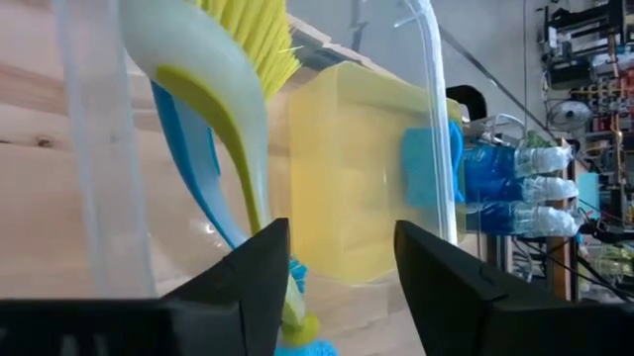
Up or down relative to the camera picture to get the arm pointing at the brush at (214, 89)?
Up.
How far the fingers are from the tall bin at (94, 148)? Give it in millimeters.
172 millimetres.
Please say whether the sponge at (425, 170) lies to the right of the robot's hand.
Yes.
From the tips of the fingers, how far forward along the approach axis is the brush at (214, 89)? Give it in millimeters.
10 millimetres.
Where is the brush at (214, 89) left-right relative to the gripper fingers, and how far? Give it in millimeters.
Left: 44 millimetres.
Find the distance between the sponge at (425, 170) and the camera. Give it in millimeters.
208 millimetres.
